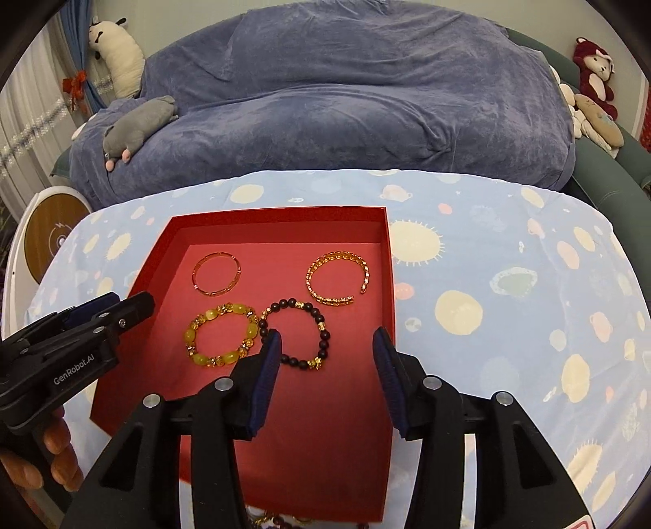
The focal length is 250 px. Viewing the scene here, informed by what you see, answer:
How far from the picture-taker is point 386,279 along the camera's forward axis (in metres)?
0.197

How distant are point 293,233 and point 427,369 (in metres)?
0.182

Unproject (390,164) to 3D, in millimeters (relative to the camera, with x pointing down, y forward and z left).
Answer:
(-342, 716, -198)

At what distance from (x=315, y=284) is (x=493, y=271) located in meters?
0.186

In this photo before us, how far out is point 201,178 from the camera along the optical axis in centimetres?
75.9

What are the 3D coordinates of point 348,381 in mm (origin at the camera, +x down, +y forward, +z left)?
(82, 180, -16)

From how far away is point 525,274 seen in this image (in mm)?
215

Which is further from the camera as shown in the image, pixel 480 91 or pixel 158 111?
pixel 158 111

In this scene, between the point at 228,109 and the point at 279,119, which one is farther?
the point at 228,109

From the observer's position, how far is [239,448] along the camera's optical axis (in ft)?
0.499

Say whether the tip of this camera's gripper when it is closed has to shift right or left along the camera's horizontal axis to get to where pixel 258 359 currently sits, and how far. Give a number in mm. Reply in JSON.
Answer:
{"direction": "left", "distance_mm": 28}

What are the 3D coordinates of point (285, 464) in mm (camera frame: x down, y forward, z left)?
(139, 144, 30)

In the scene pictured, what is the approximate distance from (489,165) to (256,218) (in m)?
0.790

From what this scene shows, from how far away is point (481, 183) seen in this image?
1.030 ft

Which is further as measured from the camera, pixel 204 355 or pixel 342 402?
pixel 204 355

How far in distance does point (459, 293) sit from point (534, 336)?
93 mm

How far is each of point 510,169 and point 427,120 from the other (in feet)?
1.115

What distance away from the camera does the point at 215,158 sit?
2.338 feet

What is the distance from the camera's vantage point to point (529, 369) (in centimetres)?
15.8

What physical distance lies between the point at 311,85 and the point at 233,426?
111.5cm

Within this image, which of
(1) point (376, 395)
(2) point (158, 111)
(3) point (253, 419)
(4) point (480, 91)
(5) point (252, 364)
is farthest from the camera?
(2) point (158, 111)

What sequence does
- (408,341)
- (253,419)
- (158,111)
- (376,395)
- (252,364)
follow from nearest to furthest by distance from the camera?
(253,419), (252,364), (376,395), (408,341), (158,111)

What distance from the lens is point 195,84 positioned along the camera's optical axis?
0.906 m

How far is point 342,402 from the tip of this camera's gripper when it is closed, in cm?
7.3

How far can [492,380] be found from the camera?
162mm

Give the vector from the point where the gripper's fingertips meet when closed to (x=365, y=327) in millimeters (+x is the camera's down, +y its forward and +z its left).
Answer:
(8, 75, -31)

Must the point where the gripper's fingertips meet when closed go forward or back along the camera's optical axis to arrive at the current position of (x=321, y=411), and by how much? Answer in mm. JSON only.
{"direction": "forward", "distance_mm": 39}
